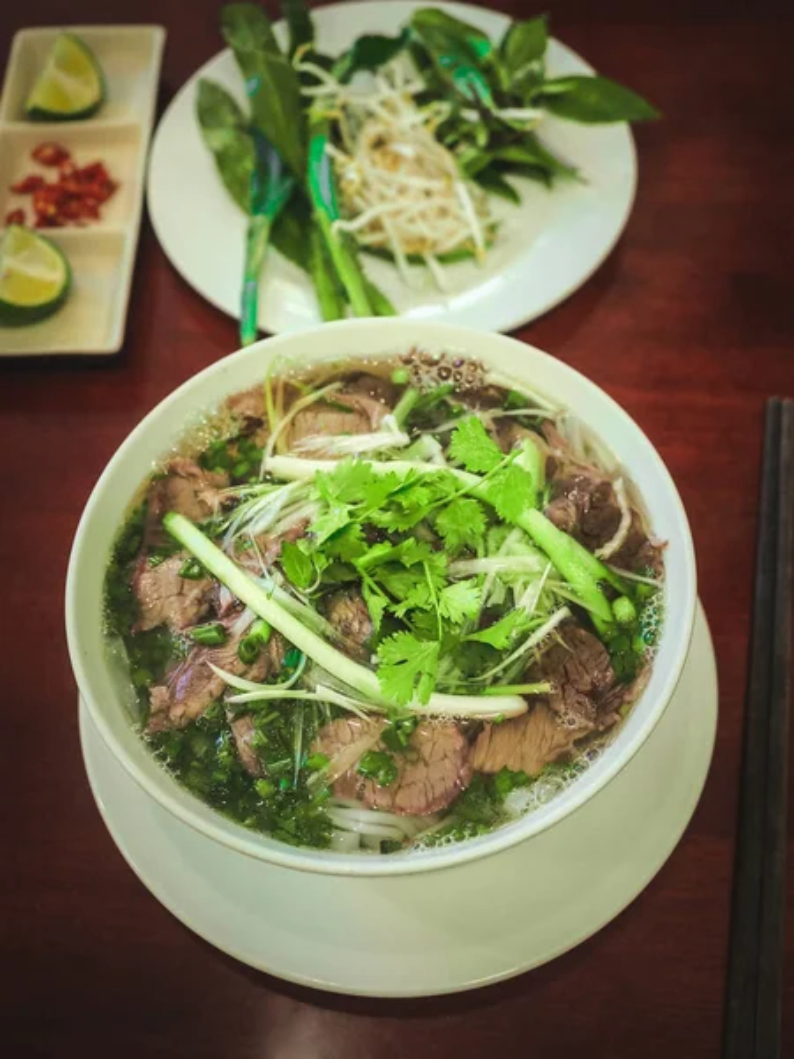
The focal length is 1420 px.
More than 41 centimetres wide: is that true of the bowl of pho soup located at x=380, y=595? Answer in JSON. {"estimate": false}
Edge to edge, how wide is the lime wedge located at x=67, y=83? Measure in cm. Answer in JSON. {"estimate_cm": 3.8}
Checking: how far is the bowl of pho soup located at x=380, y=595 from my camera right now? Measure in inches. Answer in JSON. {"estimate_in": 16.8}
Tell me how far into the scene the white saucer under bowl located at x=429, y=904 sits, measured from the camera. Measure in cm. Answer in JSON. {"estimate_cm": 43.0}
